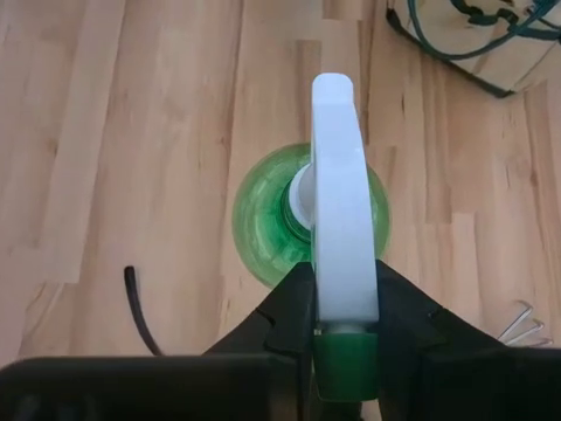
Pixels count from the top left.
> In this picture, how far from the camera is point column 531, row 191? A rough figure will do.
Approximately 0.38 m.
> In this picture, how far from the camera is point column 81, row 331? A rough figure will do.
Approximately 0.37 m.
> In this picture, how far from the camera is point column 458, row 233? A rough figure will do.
Approximately 0.37 m.
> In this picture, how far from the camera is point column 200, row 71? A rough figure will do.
Approximately 0.43 m.
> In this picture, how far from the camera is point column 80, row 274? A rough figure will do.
Approximately 0.38 m.
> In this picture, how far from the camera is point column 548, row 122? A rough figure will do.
Approximately 0.40 m.
